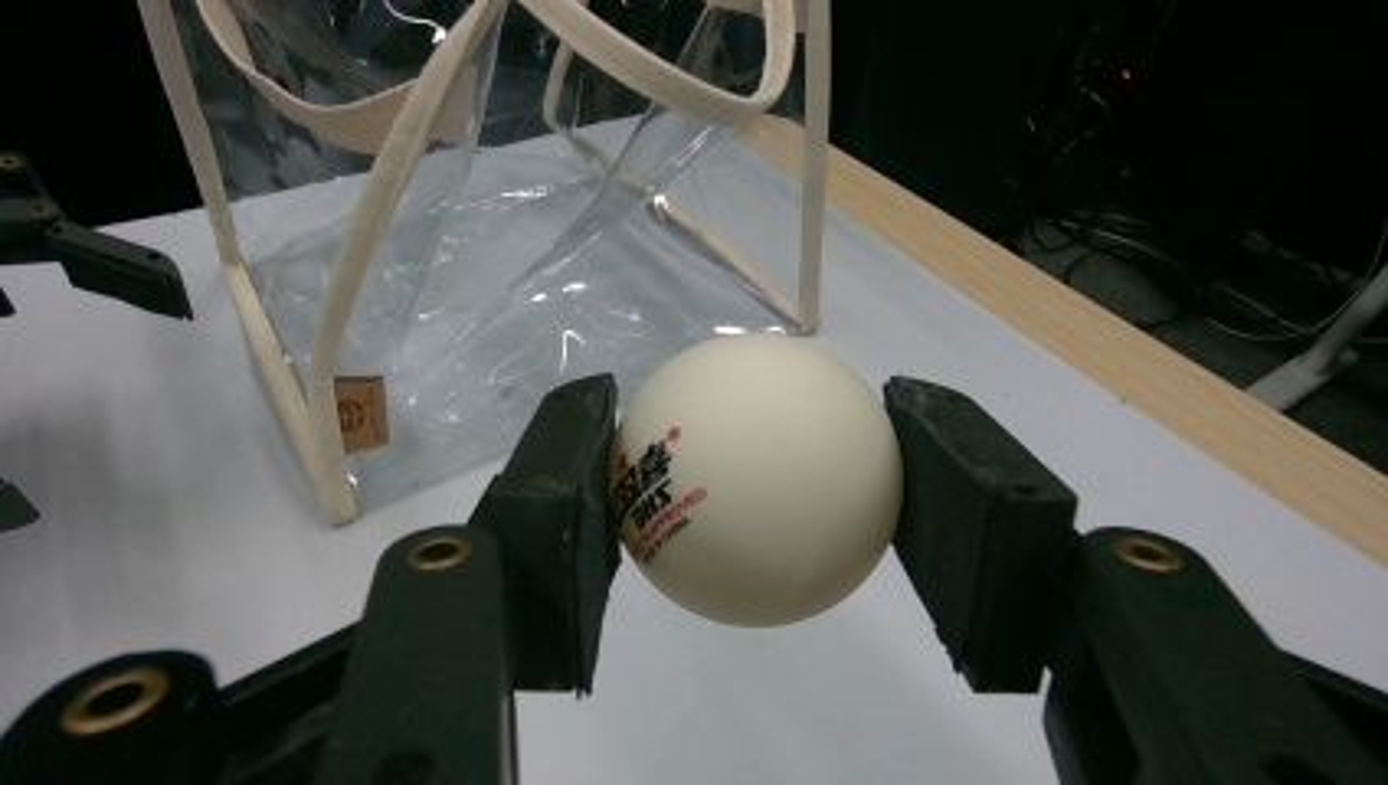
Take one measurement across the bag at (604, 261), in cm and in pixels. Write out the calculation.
Real size ≈ 32.2 cm
Edge pixels: (220, 261), (816, 261)
Size in pixels = 816 − 220 = 596 px
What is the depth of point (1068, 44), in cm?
153.2
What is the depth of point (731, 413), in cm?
8.5
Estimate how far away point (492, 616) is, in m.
0.060
